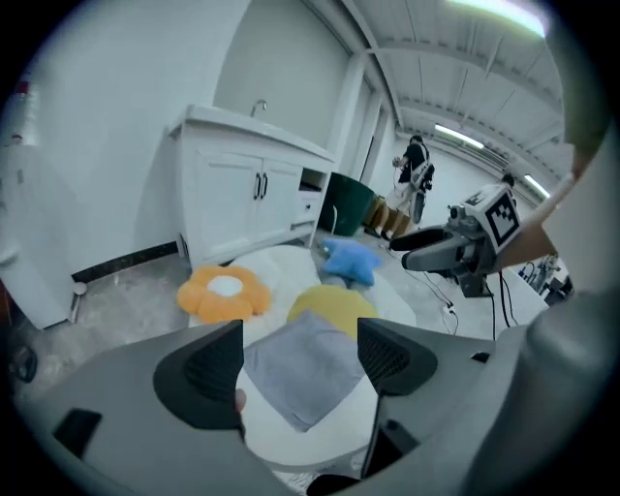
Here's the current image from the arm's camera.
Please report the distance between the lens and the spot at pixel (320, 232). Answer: It's 1653 millimeters away.
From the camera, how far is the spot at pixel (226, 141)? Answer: Looks like 411 millimeters.
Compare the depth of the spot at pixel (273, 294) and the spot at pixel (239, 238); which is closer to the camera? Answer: The spot at pixel (273, 294), I think.
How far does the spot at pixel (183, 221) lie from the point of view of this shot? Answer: Roughly 448 millimeters.
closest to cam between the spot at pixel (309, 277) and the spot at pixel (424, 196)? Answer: I'd say the spot at pixel (309, 277).
